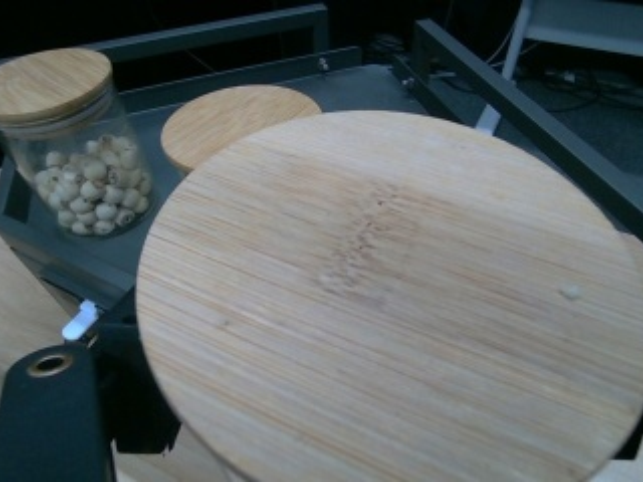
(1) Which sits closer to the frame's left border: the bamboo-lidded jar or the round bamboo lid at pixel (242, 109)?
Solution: the bamboo-lidded jar
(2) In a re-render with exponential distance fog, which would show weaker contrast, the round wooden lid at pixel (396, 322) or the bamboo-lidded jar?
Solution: the bamboo-lidded jar
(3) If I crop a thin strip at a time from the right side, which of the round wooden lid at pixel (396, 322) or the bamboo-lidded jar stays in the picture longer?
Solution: the bamboo-lidded jar
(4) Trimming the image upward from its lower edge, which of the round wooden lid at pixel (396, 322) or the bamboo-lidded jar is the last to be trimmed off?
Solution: the bamboo-lidded jar
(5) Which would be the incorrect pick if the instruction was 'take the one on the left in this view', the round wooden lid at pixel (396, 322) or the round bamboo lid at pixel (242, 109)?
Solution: the round wooden lid
